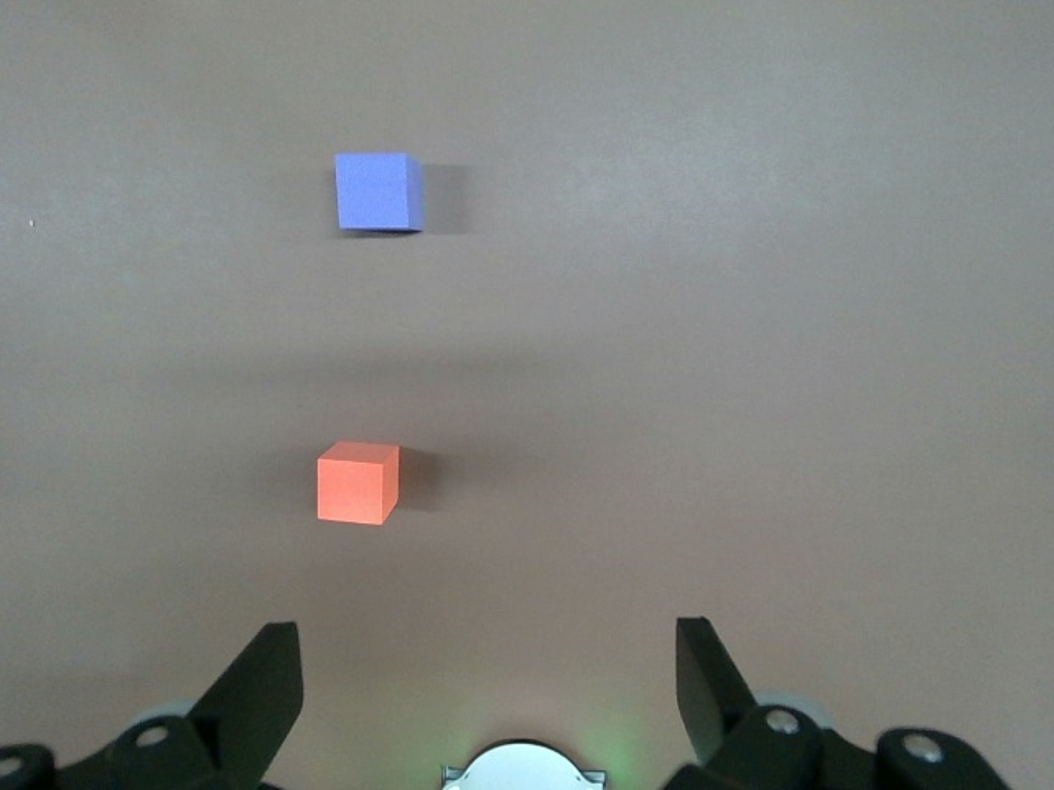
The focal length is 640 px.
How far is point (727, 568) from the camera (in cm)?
64.8
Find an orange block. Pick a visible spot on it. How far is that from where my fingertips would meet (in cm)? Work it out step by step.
Where the fingertips would meet: pixel (489, 629), depth ≈ 16.4 cm
Orange block: pixel (356, 473), depth ≈ 58.4 cm
Ahead = object depth − fingertip depth = 58.4 − 16.4 = 42.0 cm
Right of the fingertips ≈ -14.9 cm
Down from the fingertips ≈ 1.0 cm
Straight-line distance = √(ahead² + right² + down²) = √(42.0² + (-14.9)² + 1.0²) = 44.6 cm
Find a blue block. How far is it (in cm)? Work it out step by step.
Location: (379, 185)
Opposite edges: (336, 192), (422, 192)
Span in pixels = 422 − 336 = 86 px
Real span ≈ 7.2 cm
Depth = focal length × real span / span in pixels = 640 × 7.2 / 86 = 53.6 cm
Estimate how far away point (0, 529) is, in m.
0.680
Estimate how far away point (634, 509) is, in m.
0.639
